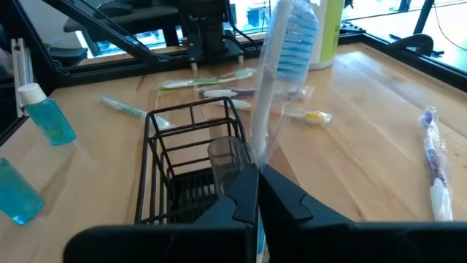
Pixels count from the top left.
**Question:** Compared with the spot now at the image centre, does the tall white container at (328, 10) slip out of the picture later or earlier when the camera turns left?
**Answer:** Earlier

**Question:** Which way should the camera pan to bring the tall white container at (328, 10) to the middle of the frame: left or right?
**Answer:** Right

